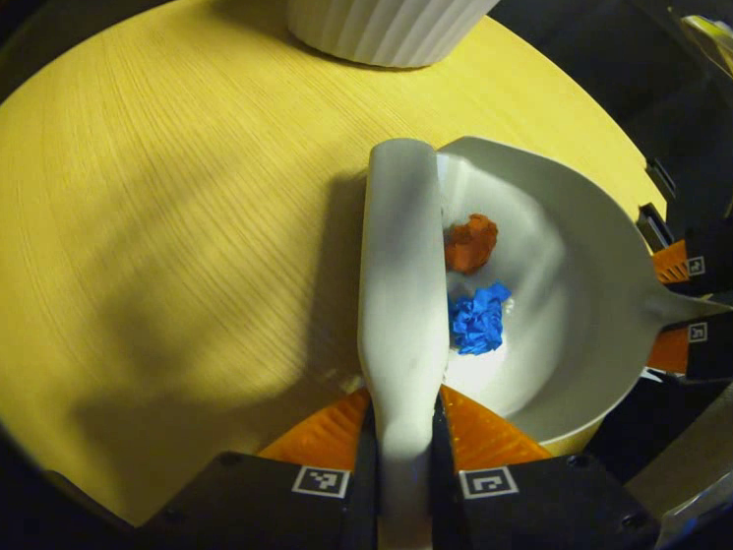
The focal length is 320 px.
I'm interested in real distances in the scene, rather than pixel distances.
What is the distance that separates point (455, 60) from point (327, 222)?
0.233 metres

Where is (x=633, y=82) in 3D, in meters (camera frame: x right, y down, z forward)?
(0.560, -0.462, 0.357)

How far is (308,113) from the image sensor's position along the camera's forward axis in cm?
17.9

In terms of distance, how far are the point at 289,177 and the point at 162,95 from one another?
0.426 feet

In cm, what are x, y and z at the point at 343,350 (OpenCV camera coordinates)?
(-1.2, 4.4, 15.8)

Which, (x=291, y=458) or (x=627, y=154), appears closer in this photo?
(x=291, y=458)

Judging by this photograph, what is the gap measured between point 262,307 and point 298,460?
0.300 ft

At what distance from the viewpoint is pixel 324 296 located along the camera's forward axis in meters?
0.161

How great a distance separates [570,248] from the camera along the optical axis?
16.6 centimetres

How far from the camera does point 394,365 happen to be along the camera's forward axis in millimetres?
102

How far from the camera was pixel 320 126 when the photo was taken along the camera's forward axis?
0.179m

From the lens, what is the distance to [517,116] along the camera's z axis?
230 mm

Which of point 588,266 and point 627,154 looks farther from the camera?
point 627,154

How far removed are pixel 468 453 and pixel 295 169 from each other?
17.6 cm

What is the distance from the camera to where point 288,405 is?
0.477 feet

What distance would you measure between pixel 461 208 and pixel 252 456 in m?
0.163

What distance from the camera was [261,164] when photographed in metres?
0.166

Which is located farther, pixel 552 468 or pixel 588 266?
pixel 588 266

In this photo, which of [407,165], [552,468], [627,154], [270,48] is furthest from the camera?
[627,154]

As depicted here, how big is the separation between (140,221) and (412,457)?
0.603 feet

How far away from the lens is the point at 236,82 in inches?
6.62

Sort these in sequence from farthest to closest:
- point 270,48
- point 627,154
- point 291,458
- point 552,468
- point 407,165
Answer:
point 627,154
point 270,48
point 407,165
point 291,458
point 552,468

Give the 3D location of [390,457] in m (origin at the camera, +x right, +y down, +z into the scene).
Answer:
(0.006, 0.071, 0.091)
